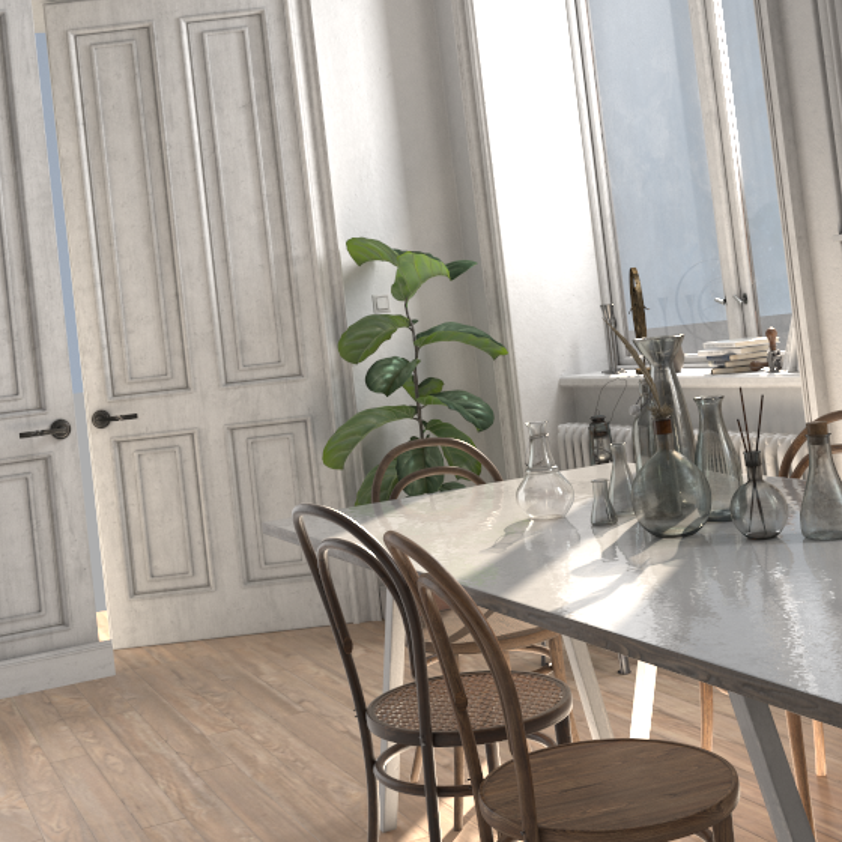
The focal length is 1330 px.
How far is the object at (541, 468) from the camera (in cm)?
304.5
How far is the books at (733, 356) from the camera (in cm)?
482.3
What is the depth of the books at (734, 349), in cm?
481.8
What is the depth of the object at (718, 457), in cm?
277.3
